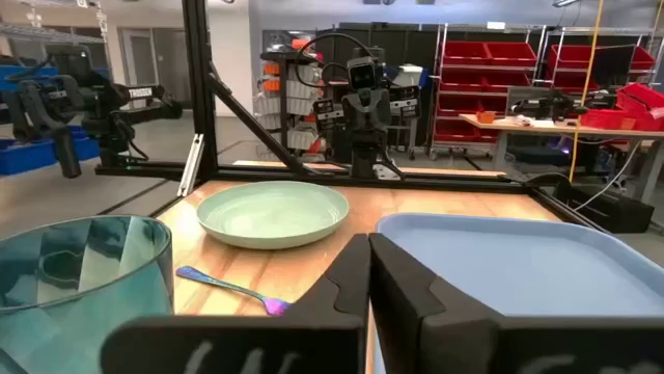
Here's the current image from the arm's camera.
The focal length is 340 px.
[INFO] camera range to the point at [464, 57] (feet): 11.6
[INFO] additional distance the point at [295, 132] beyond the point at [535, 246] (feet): 7.1
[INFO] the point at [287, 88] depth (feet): 8.1
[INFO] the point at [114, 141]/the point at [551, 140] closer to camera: point at [114, 141]
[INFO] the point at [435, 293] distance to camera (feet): 0.2
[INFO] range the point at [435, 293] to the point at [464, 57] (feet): 13.1
